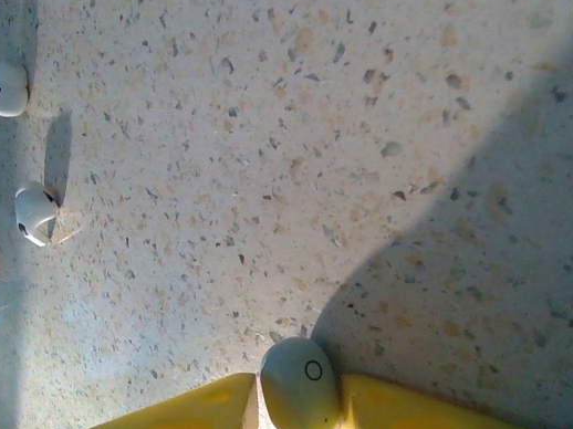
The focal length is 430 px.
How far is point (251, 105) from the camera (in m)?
0.10
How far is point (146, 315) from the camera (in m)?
0.15
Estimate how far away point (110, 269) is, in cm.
16.3
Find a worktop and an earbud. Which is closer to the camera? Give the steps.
Worktop: at (400, 129), depth ≈ 7.4 cm
Earbud: at (32, 208), depth ≈ 17.8 cm
Comparison: 7.4 < 17.8
Closer to the camera: worktop
